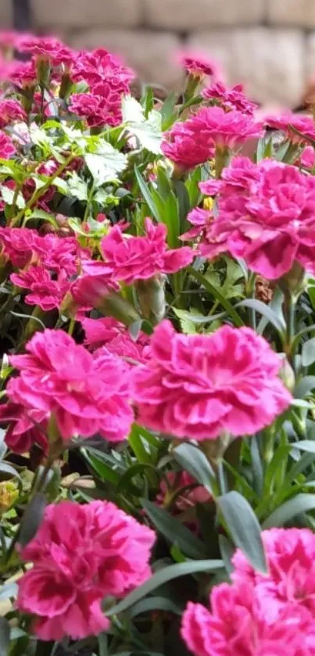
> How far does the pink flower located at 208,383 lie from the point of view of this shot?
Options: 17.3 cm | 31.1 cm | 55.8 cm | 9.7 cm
31.1 cm
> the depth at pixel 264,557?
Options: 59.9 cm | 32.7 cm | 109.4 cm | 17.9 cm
32.7 cm
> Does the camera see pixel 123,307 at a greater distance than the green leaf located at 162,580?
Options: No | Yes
Yes
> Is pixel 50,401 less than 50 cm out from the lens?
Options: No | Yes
Yes
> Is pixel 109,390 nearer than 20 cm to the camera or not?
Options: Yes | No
No
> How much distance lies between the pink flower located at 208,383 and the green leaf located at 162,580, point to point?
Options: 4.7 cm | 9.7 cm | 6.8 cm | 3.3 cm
6.8 cm
